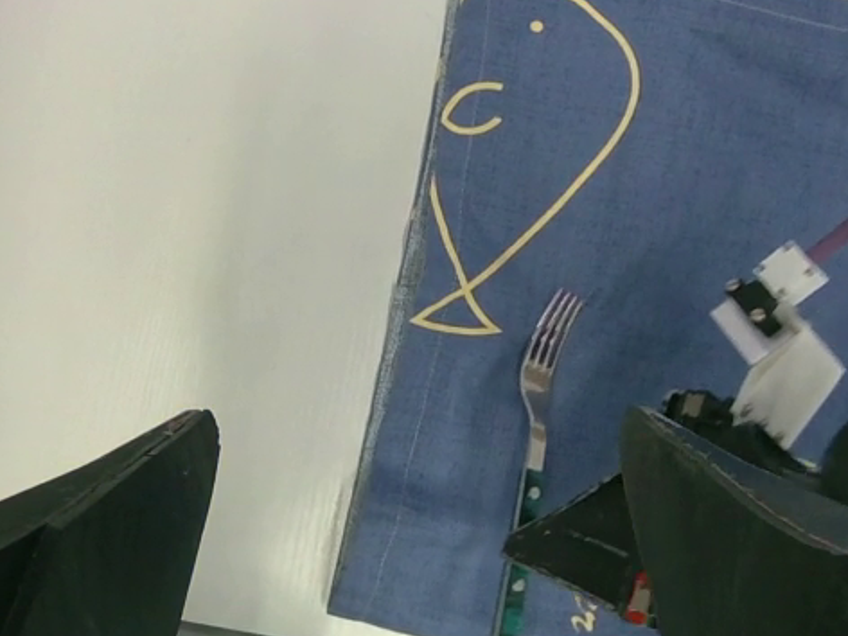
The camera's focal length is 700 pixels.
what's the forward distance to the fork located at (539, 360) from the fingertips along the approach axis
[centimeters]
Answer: 16.2 centimeters.
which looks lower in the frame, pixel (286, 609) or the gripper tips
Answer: Pixel (286, 609) is lower in the frame.
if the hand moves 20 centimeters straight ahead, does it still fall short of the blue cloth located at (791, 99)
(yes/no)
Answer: yes
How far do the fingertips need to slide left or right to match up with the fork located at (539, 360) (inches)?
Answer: Estimate: 2.7 inches right.
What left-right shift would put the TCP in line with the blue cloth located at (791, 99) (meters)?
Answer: 0.215 meters right, approximately.
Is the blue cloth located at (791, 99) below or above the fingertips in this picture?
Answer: The blue cloth located at (791, 99) appears above the fingertips in the picture.
